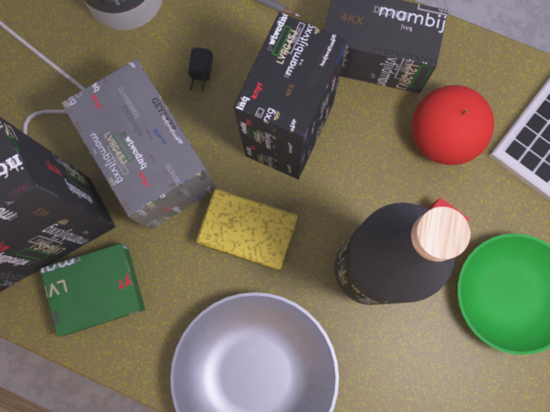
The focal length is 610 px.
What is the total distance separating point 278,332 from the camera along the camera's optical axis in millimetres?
629

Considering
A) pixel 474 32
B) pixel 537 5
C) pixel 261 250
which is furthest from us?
pixel 537 5

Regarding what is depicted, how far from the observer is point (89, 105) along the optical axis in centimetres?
57.8

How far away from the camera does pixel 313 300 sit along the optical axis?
640mm

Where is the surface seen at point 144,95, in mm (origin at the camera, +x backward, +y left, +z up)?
(-579, 123, 105)

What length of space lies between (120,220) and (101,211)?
0.035m

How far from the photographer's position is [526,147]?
650mm

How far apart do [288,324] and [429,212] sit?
12.09 inches

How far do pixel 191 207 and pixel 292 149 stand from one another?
16.0 cm

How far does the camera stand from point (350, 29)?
0.608 metres

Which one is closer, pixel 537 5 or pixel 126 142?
pixel 126 142

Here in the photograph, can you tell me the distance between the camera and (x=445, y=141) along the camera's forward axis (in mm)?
599

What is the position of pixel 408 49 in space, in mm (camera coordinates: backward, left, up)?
(-604, -132, 155)

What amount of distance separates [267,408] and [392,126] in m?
0.327

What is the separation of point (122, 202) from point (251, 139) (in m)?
0.134

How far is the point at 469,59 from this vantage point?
2.239 feet

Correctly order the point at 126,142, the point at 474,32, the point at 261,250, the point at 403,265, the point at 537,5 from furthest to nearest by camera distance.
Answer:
the point at 537,5
the point at 474,32
the point at 261,250
the point at 126,142
the point at 403,265

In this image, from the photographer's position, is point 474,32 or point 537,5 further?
point 537,5

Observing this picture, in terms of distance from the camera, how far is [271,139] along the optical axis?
0.551 metres

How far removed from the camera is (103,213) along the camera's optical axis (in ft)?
2.067

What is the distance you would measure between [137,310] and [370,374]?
0.246 metres

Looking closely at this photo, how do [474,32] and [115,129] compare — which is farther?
[474,32]

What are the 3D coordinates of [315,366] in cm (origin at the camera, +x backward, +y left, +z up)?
(-61.6, -4.1, -16.2)
